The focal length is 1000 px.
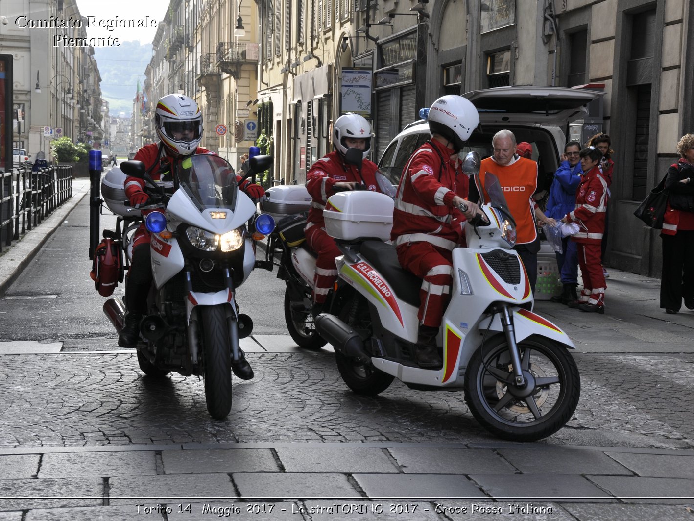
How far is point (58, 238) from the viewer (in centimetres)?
1836

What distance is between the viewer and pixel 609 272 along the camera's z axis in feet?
45.1

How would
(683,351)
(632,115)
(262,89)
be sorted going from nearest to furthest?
(683,351)
(632,115)
(262,89)

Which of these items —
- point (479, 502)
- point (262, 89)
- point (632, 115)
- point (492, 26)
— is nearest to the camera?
point (479, 502)

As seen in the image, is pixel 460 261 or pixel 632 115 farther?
pixel 632 115

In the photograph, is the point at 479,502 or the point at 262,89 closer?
the point at 479,502

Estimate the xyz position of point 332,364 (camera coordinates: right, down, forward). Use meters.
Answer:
(-0.10, 0.74, 7.11)

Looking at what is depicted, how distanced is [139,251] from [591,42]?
1111cm

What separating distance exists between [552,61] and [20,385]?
1238 cm

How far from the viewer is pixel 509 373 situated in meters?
5.09

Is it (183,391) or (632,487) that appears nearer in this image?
(632,487)

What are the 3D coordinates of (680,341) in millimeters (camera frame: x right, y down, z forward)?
(2769, 675, 8304)

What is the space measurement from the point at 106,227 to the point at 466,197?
51.7 ft

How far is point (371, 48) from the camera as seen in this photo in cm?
2827

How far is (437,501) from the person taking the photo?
13.1 feet

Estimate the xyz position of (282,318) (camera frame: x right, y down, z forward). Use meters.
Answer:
(-0.60, 0.54, 9.32)

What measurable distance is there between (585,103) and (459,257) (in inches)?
246

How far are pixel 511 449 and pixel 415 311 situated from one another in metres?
1.00

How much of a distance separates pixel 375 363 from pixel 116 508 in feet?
7.08

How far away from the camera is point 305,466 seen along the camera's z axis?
4.46 metres

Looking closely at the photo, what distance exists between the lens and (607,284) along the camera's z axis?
12.4 meters

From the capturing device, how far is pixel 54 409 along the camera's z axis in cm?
554

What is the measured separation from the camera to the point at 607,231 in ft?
43.3
